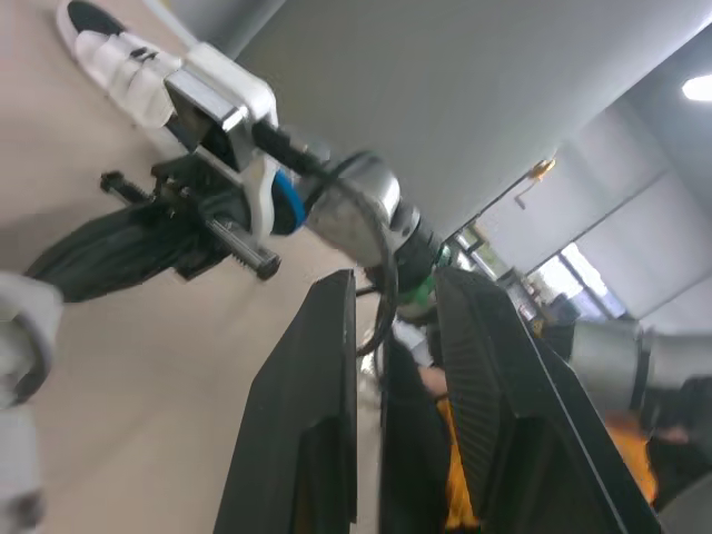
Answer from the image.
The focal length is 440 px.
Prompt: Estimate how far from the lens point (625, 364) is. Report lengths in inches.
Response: 12.3 inches

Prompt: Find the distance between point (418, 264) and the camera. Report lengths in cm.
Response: 32.1 centimetres

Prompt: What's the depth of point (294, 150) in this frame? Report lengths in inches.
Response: 8.4 inches

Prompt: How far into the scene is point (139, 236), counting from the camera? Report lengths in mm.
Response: 208 millimetres

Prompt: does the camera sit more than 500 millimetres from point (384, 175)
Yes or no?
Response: no

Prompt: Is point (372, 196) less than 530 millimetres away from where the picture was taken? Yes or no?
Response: yes

